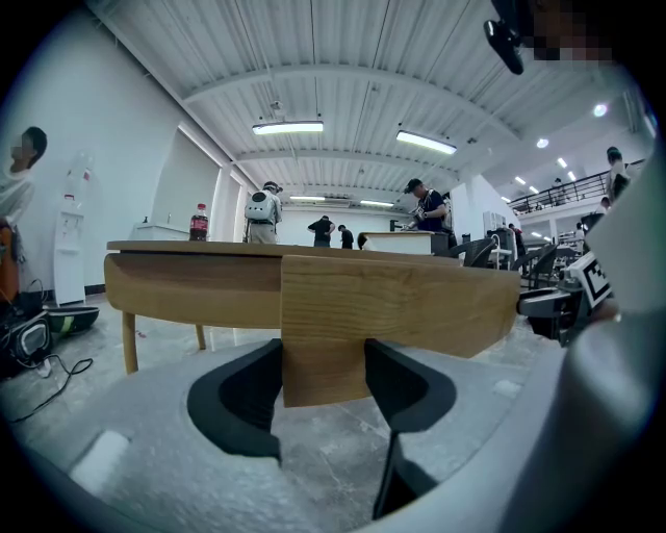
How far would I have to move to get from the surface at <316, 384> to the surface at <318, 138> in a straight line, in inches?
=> 147.9 inches
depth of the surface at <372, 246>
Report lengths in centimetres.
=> 31.9 centimetres
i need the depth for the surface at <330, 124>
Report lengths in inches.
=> 91.0 inches
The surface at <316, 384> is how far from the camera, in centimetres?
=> 10.8 centimetres
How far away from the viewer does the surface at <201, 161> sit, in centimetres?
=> 225.7 centimetres
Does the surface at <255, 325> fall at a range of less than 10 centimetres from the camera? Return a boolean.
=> false
